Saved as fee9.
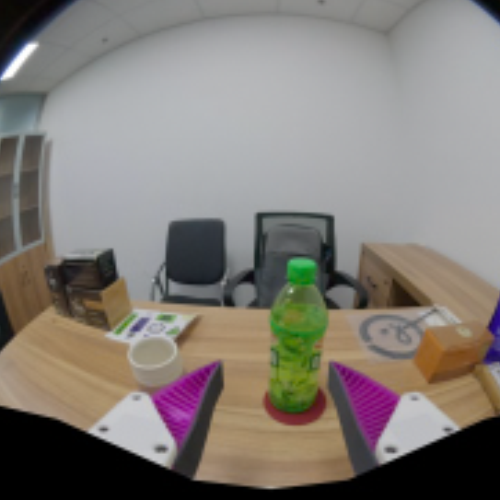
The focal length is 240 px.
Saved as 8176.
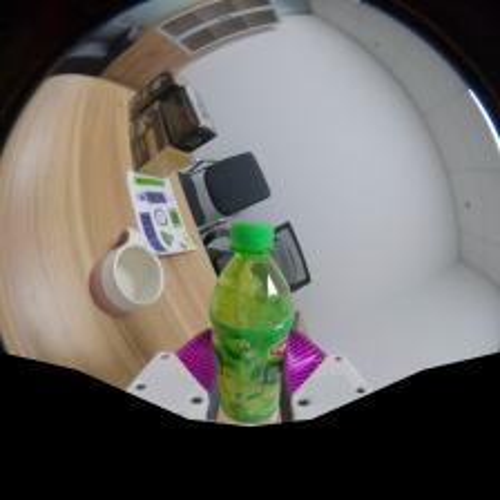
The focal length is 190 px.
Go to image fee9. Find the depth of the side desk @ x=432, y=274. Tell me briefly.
Around 28.7in.
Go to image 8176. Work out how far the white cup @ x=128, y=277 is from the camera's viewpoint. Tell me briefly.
9.3in, roughly.
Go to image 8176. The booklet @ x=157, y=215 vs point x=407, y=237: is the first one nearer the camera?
yes
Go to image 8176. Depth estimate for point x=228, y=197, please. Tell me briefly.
49.3in, roughly.
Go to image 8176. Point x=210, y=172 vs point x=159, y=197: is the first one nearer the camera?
no
